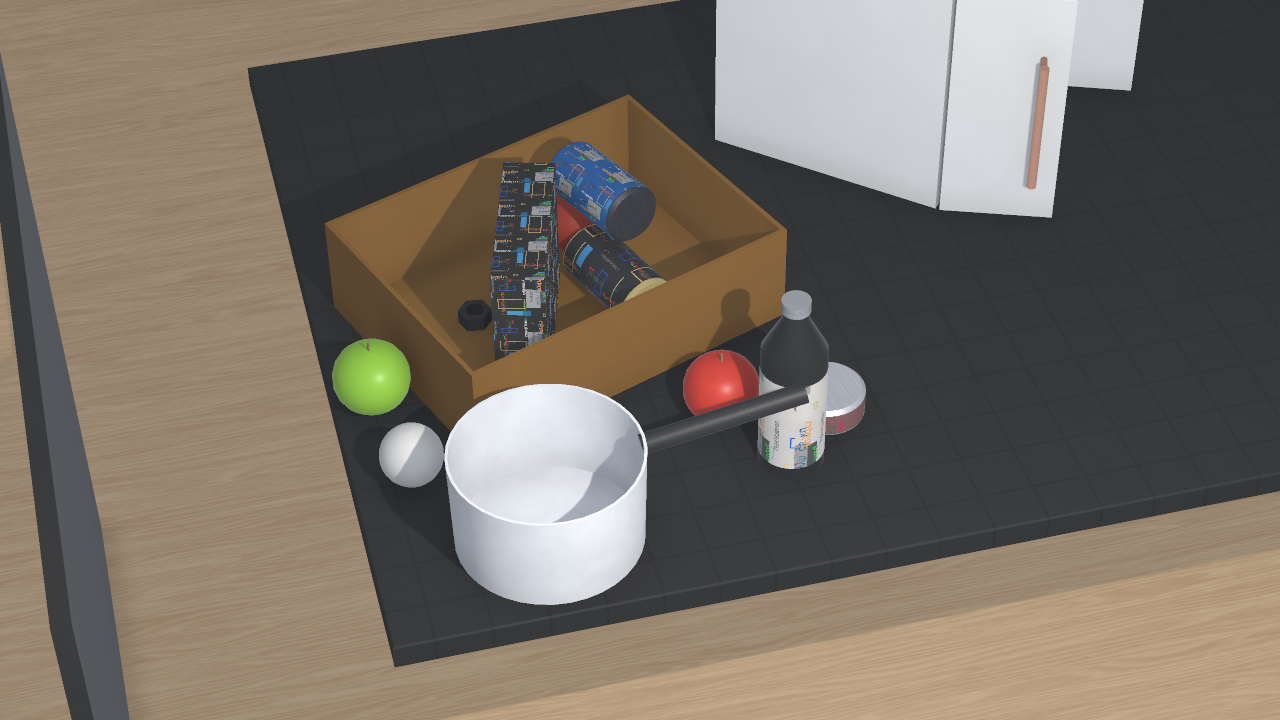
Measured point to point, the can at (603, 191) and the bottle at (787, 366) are 1 ft apart.
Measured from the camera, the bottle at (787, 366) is 9 ft away.
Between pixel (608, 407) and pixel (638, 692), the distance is 3 ft.
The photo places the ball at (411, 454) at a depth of 9 ft.
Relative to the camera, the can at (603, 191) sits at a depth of 9 ft.
